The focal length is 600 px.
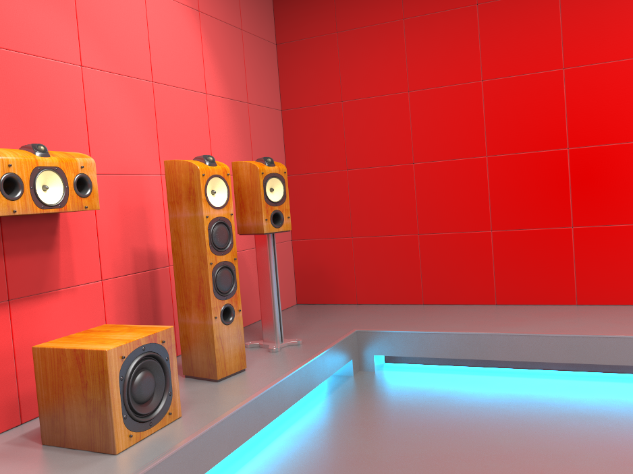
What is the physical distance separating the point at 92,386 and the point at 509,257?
284cm

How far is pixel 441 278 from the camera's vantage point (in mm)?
4178

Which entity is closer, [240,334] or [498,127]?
[240,334]

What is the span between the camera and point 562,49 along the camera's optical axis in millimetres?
3734

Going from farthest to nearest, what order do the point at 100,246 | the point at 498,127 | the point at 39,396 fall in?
the point at 498,127, the point at 100,246, the point at 39,396

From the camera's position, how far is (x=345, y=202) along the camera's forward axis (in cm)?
442

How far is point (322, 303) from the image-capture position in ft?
15.0

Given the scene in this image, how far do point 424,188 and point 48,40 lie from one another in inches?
99.9

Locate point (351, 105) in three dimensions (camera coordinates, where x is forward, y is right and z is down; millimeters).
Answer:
(4330, 257, -955)

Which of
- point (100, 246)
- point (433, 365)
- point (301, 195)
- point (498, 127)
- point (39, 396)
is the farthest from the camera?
point (301, 195)

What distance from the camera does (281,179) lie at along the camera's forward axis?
10.8 ft

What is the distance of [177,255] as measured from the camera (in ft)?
9.28

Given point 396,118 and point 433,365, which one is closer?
point 433,365

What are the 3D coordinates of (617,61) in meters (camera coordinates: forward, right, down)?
(3.62, 1.83, -1.06)

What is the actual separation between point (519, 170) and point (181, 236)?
229 cm

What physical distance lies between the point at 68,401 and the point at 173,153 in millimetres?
1629

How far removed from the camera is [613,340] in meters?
3.04

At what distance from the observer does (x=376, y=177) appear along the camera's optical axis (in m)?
4.31

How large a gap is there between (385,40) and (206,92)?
53.7 inches

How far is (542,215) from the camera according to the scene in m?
3.87

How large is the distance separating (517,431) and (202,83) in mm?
2579

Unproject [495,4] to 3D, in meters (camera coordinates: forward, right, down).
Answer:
(3.87, 1.16, -1.51)

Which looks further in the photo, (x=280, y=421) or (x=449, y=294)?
(x=449, y=294)
